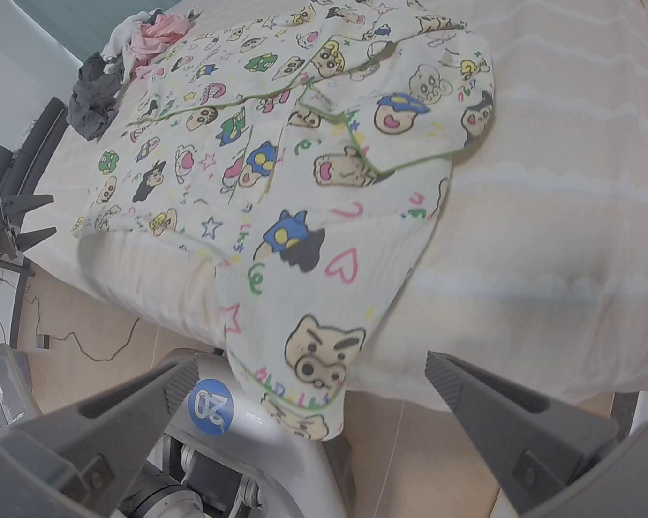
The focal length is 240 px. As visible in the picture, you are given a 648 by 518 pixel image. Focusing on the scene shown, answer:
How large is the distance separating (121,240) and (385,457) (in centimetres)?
67.0

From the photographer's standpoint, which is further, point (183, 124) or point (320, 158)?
point (183, 124)

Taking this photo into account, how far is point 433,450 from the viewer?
1.472 feet

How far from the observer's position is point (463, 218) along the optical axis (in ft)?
0.51

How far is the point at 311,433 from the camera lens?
14.6 cm

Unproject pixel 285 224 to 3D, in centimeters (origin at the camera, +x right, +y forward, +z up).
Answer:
(-2.9, 17.8, 2.5)

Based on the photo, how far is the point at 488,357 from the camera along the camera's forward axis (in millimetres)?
136

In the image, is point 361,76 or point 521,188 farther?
point 361,76

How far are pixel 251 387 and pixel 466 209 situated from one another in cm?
19.1

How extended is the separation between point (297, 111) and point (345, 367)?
20.7 cm

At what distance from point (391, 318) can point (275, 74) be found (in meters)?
0.31

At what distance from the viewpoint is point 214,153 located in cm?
24.2

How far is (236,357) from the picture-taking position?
0.15 metres

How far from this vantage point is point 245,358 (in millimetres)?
152

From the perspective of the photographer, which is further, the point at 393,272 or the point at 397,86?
the point at 397,86

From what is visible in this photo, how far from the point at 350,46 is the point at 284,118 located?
4.81 inches

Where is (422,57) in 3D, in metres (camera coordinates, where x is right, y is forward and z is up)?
(0.103, 0.186, 0.197)

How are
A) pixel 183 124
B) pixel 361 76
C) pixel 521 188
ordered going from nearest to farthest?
pixel 521 188 → pixel 361 76 → pixel 183 124

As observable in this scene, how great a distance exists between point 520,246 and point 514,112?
0.11 metres

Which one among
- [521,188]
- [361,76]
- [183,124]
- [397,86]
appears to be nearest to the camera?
[521,188]

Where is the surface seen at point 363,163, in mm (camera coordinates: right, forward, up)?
(30, 172, 70)

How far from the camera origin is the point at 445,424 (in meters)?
0.46

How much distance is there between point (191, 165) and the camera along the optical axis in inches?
9.78
